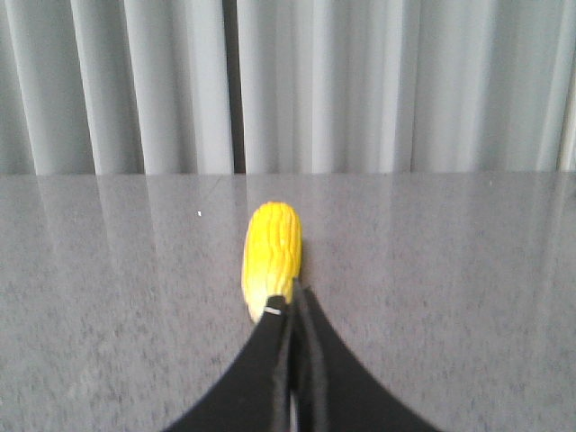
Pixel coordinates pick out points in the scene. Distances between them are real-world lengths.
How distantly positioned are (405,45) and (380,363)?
538 mm

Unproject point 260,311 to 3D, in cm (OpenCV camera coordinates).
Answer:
(-1.6, 7.1, 29.5)

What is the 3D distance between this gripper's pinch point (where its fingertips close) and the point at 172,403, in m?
0.175

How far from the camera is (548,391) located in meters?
0.258

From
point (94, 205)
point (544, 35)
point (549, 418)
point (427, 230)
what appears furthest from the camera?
point (544, 35)

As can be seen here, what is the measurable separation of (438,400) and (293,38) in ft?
1.937

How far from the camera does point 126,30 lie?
72.5cm

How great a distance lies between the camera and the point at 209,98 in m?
0.737

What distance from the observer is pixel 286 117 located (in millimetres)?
746

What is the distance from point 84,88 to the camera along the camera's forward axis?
73.2 cm

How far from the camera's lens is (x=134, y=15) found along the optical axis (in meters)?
0.700

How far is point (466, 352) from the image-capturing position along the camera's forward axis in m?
0.293

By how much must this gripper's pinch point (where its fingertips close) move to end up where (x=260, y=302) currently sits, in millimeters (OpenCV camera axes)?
(-20, 34, 184)

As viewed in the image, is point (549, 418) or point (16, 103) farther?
point (16, 103)

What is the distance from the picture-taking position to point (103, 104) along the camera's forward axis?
74.8 cm

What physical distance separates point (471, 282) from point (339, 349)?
0.334 meters

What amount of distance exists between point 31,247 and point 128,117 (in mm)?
361

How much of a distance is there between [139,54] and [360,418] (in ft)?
2.468

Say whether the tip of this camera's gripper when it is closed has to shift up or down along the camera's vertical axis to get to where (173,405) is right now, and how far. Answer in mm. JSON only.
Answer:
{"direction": "down", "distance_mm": 82}

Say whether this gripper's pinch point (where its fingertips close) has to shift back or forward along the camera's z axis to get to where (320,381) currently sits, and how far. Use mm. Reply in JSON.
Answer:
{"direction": "back", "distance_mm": 42}

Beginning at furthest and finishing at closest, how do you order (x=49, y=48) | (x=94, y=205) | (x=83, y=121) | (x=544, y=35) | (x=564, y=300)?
(x=83, y=121) → (x=49, y=48) → (x=544, y=35) → (x=94, y=205) → (x=564, y=300)

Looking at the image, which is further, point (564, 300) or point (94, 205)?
point (94, 205)

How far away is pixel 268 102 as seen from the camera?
2.396 feet

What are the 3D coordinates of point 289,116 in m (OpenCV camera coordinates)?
(0.007, -0.150, 0.745)

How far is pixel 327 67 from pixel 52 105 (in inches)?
18.21

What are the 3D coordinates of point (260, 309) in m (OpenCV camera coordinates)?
(-0.016, 0.069, 0.297)

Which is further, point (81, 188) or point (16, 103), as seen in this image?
point (16, 103)
